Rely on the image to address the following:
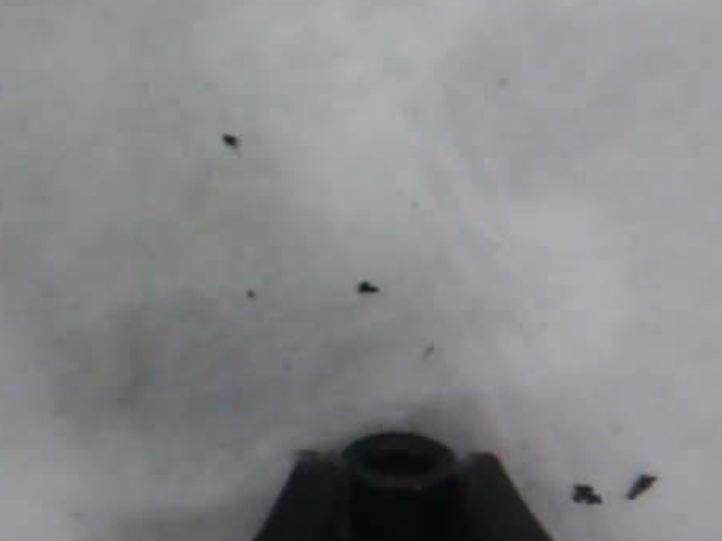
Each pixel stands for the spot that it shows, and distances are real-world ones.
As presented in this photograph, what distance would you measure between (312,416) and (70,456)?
0.129 feet

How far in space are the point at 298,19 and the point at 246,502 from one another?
0.257 ft

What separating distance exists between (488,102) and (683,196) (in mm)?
34

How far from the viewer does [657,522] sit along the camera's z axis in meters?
0.14

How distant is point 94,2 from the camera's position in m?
0.11

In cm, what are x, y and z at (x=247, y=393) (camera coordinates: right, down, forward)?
(-1.8, 2.0, 12.6)

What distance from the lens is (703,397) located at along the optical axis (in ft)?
0.43

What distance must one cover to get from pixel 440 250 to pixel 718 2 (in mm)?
54

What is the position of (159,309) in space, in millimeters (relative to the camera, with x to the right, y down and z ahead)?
(-31, 6, 121)

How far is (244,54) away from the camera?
0.11 m

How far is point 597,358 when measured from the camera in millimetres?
127

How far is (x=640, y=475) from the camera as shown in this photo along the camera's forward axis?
13.4 centimetres

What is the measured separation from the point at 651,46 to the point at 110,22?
0.08 m

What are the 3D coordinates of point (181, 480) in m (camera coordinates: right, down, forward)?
(-0.030, 0.035, 0.130)

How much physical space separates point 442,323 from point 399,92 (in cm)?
3.7

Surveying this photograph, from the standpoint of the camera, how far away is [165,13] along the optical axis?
10.9 cm

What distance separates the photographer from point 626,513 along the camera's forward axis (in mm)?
136

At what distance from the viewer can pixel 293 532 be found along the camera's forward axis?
0.284ft
